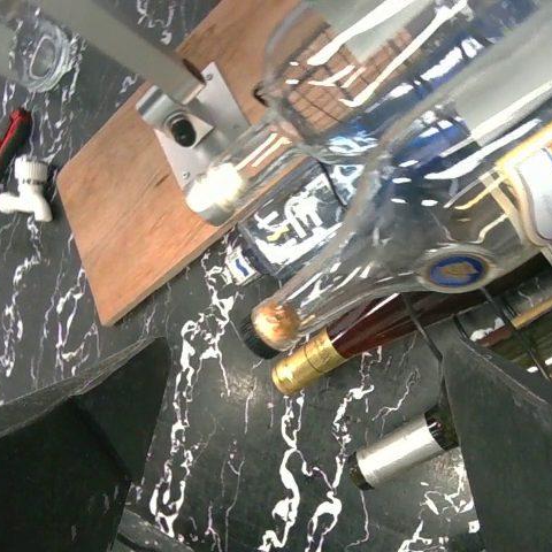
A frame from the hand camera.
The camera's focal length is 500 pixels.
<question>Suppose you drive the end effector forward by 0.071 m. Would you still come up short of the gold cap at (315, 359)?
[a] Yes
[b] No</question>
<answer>[a]</answer>
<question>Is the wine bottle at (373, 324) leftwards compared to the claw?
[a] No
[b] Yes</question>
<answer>[a]</answer>
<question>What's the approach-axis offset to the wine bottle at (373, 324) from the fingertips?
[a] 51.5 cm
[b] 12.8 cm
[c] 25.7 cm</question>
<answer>[b]</answer>
